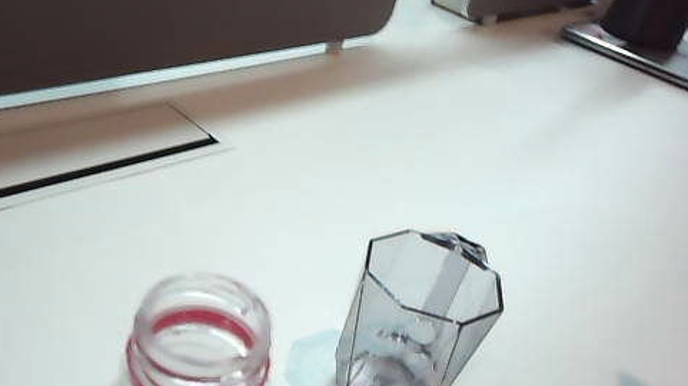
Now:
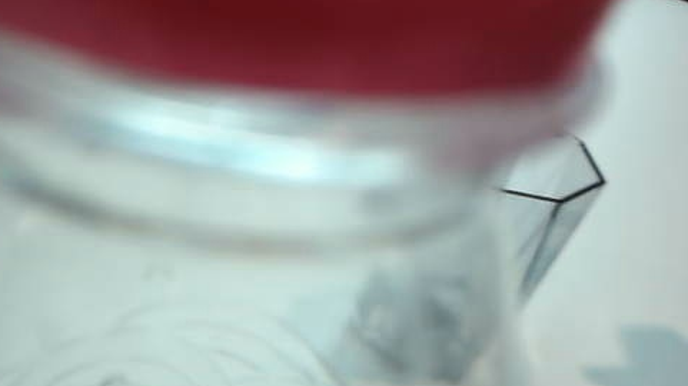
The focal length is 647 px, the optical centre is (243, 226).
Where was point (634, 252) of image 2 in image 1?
[574, 340]
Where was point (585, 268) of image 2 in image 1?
[528, 351]
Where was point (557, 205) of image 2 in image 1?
[459, 327]
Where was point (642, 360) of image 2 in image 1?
out of view
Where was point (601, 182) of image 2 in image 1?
[500, 308]
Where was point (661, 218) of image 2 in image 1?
[607, 311]
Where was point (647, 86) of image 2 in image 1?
[634, 182]
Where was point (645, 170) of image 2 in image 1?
[607, 266]
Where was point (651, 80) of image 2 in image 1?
[639, 177]
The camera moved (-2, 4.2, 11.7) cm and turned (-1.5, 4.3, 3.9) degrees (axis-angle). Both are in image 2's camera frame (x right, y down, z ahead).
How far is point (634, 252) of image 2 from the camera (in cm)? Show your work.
In image 1: (574, 340)
Lens distortion: small
Corrected for the turn = (574, 340) rotated by (1.5, -4.3, -3.9) degrees = (520, 299)
Parallax in x = 520 - 634 = -114 px
Pixels from centre = 520 - 243 = 277 px
Depth = (focal length × move right - pixels from centre × move ahead) / parallax = (647 × (-2) - 277 × 11.7) / (-114) = (-1294 - 3240.9) / (-114) = -4534.9 / (-114) = 39.8 cm
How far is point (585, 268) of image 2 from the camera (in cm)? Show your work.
In image 1: (528, 351)
Lens distortion: small
Corrected for the turn = (528, 351) rotated by (1.5, -4.3, -3.9) degrees = (478, 313)
Parallax in x = 478 - 585 = -107 px
Pixels from centre = 478 - 243 = 235 px
Depth = (focal length × move right - pixels from centre × move ahead) / parallax = (647 × (-2) - 235 × 11.7) / (-107) = (-1294 - 2749.5) / (-107) = -4043.5 / (-107) = 37.8 cm
